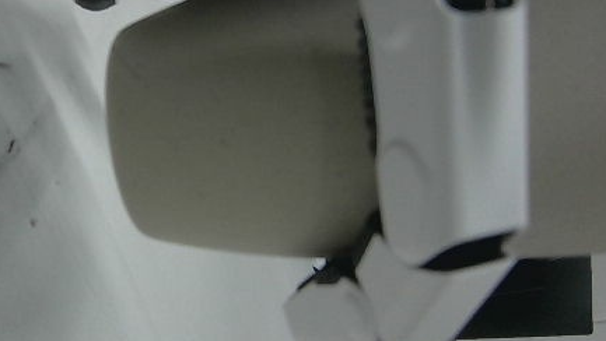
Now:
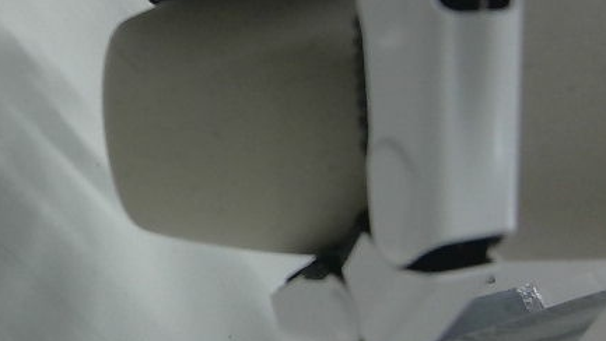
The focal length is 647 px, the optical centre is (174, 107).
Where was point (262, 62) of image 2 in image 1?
moved
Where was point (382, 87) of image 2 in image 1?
moved
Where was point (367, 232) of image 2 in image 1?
on the gripper
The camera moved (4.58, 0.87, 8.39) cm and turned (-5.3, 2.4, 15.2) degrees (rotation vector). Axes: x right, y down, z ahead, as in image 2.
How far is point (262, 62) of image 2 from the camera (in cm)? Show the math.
Match in image 1: it moved, so can't triangulate
Depth ≈ 10.8 cm
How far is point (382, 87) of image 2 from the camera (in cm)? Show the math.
Match in image 1: it moved, so can't triangulate
Depth ≈ 8.4 cm
